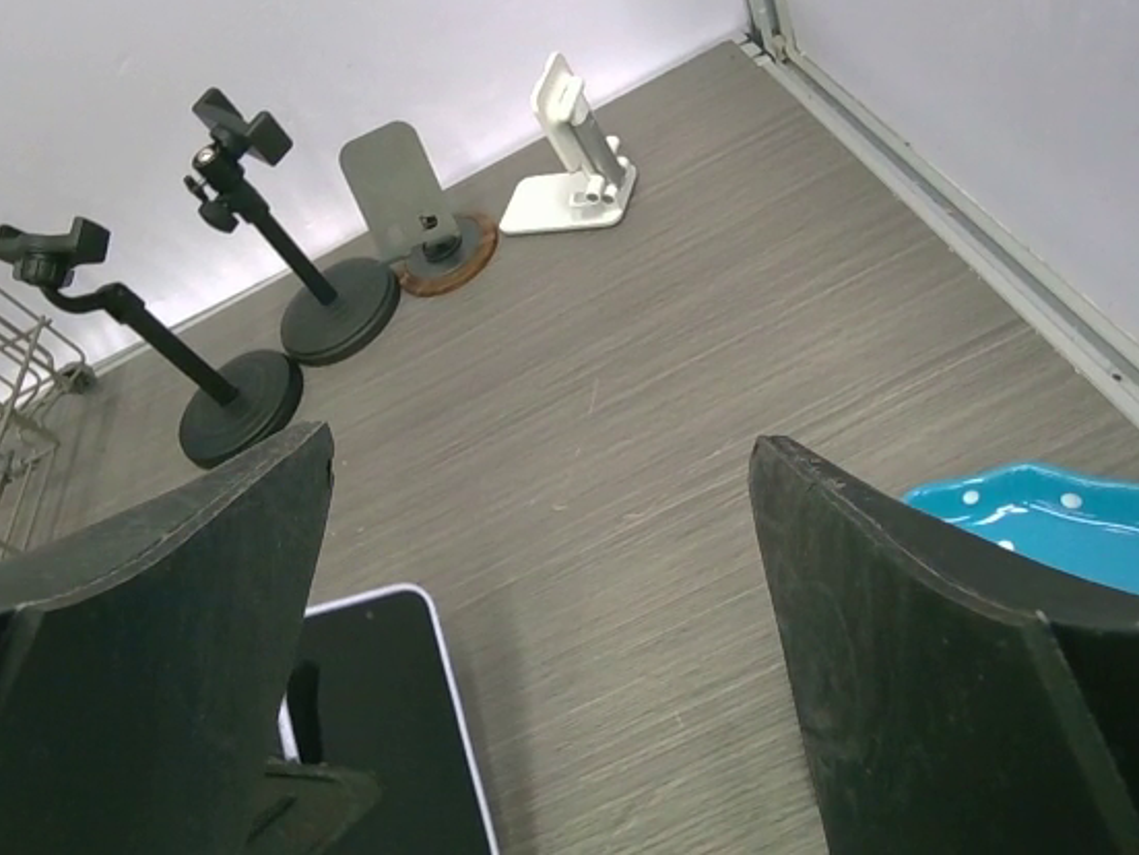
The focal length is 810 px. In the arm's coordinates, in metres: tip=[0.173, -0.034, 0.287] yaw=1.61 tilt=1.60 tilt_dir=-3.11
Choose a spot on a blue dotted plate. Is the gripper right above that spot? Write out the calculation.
Blue dotted plate: at (1123, 535)
Where the gripper would land: (810, 804)
Offset right in the picture ≈ 0.153 m
Offset up in the picture ≈ 0.088 m
Picture right, in the arm's axes = (cos(yaw), sin(yaw)) = (cos(1.61), sin(1.61)) = (-0.039, 0.999)
Picture up, in the arm's axes = (-sin(yaw), cos(yaw)) = (-0.999, -0.039)
Move = offset right × picture right + offset up × picture up = 0.153 × (-0.039, 0.999) + 0.088 × (-0.999, -0.039) = (-0.094, 0.149) m
Goal = tip + move = (0.173, -0.034) + (-0.094, 0.149) = (0.079, 0.115) m
Length of the move = √((-0.094)² + 0.149²) = 0.176 m
Lined up (within 0.02 m)? 0.176 ≥ 0.02, so no
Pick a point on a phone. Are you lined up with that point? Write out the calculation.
Phone: at (372, 705)
Where the gripper would land: (810, 804)
Offset right in the picture ≈ -0.173 m
Offset up in the picture ≈ 0.039 m
Picture right, in the arm's axes = (cos(yaw), sin(yaw)) = (cos(1.61), sin(1.61)) = (-0.039, 0.999)
Picture up, in the arm's axes = (-sin(yaw), cos(yaw)) = (-0.999, -0.039)
Move = offset right × picture right + offset up × picture up = -0.173 × (-0.039, 0.999) + 0.039 × (-0.999, -0.039) = (-0.032, -0.174) m
Goal = tip + move = (0.173, -0.034) + (-0.032, -0.174) = (0.141, -0.208) m
Length of the move = √((-0.032)² + (-0.174)²) = 0.177 m
Lined up (within 0.02 m)? 0.177 ≥ 0.02, so no
